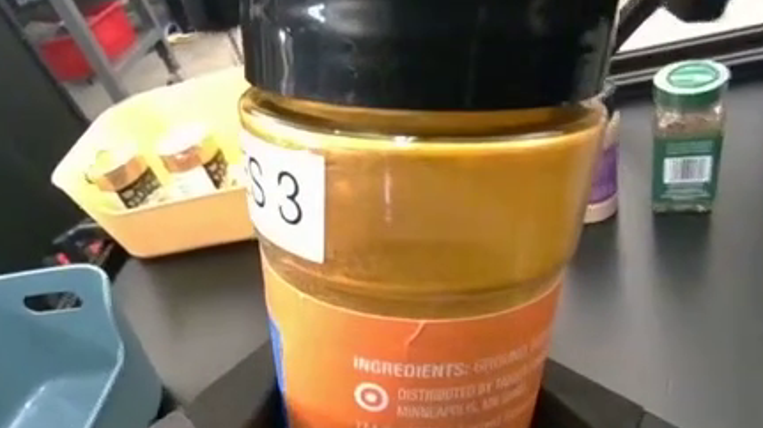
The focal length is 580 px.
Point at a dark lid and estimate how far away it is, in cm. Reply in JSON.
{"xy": [397, 23], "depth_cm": 5.3}
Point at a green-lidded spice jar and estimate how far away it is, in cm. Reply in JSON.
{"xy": [693, 80], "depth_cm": 39.0}
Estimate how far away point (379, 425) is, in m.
0.073
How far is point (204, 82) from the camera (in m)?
0.660
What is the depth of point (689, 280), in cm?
40.1
